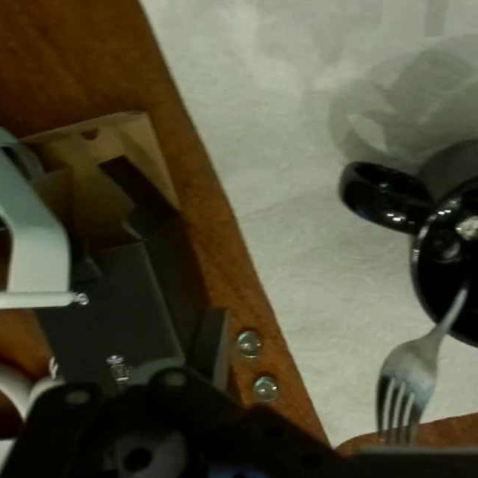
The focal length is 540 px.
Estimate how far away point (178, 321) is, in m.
0.31
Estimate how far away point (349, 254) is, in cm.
33.6
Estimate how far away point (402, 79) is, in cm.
29.7
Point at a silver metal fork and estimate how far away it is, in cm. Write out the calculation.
Location: (413, 367)
Edges: (390, 352), (438, 369)
Apparent size = sqrt((438 - 390)**2 + (369 - 352)**2) = 51 px
True size ~ 2.1 cm
Distance from the camera = focal length * true size / apparent size = 540 * 2.1 / 51 = 22.2 cm
